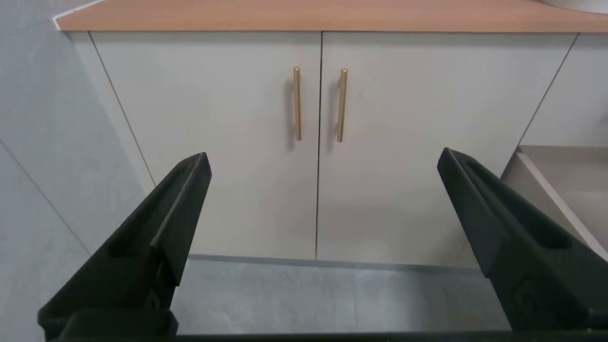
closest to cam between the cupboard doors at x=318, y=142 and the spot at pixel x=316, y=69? The spot at pixel x=316, y=69 sits closer.
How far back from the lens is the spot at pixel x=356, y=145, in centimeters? The spot at pixel x=356, y=145 sits about 65.6 cm away.
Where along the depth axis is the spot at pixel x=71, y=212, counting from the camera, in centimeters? It's about 56.5 cm away.
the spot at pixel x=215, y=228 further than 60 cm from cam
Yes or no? Yes
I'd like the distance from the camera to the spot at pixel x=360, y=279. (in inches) Roughly 40.7 in from the viewpoint.
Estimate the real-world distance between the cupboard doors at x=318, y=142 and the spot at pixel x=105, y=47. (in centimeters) The distance is about 43.3 cm.
